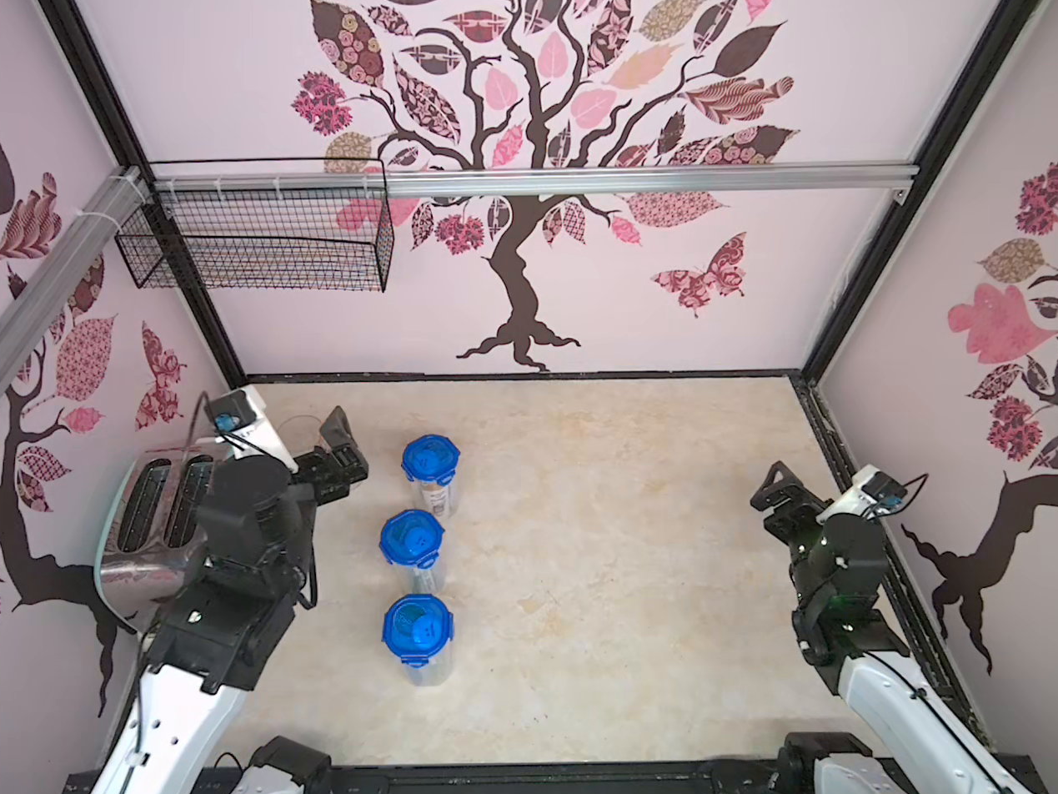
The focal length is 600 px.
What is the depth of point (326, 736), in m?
0.81
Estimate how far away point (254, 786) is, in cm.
61.5
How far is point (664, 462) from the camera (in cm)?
109.8
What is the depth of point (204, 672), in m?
0.44
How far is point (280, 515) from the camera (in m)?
0.47
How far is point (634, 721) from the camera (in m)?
0.82
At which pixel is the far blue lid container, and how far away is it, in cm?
(433, 462), 92.2 cm
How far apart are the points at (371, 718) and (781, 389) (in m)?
0.97
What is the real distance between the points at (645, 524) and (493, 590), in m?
0.28
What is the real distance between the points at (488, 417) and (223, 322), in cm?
54.4
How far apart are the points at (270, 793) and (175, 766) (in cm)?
23.6
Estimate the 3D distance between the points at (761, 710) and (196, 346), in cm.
112.3
